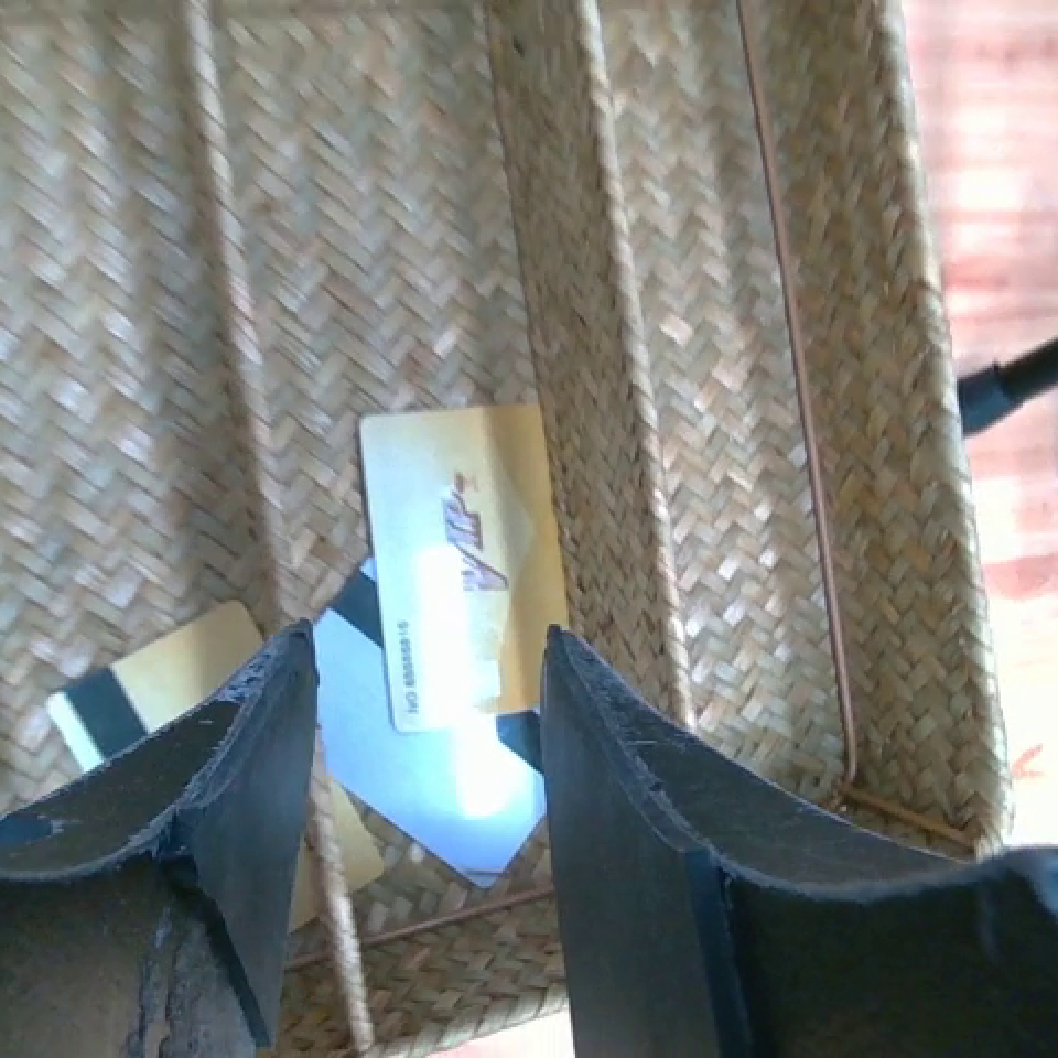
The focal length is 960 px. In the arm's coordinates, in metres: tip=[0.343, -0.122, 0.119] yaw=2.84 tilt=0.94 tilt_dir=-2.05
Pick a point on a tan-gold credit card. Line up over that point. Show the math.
Tan-gold credit card: at (457, 468)
Going straight down, the gripper lands at: (332, 612)
Gap right in the picture: about 0.034 m
Gap up in the picture: about 0.040 m
Picture right, in the arm's axes = (cos(yaw), sin(yaw)) = (cos(2.84), sin(2.84)) = (-0.955, 0.297)
Picture up, in the arm's axes = (-sin(yaw), cos(yaw)) = (-0.297, -0.955)
Move = gap right * picture right + gap up * picture up = 0.034 * (-0.955, 0.297) + 0.040 * (-0.297, -0.955) = (-0.044, -0.028) m
New position = tip + move = (0.343, -0.122) + (-0.044, -0.028) = (0.299, -0.150) m
Length of the move = sqrt((-0.044)^2 + (-0.028)^2) = 0.052 m
Lined up to begin with (within 0.02 m)? 0.052 >= 0.02, so no
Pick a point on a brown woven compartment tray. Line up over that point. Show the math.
Brown woven compartment tray: at (170, 232)
Going straight down, the gripper lands at: (332, 612)
Gap right in the picture: about -0.044 m
Gap up in the picture: about 0.096 m
Picture right, in the arm's axes = (cos(yaw), sin(yaw)) = (cos(2.84), sin(2.84)) = (-0.955, 0.297)
Picture up, in the arm's axes = (-sin(yaw), cos(yaw)) = (-0.297, -0.955)
Move = gap right * picture right + gap up * picture up = -0.044 * (-0.955, 0.297) + 0.096 * (-0.297, -0.955) = (0.014, -0.105) m
New position = tip + move = (0.343, -0.122) + (0.014, -0.105) = (0.357, -0.227) m
Length of the move = sqrt(0.014^2 + (-0.105)^2) = 0.106 m
Lined up to begin with (within 0.02 m)? 0.106 >= 0.02, so no
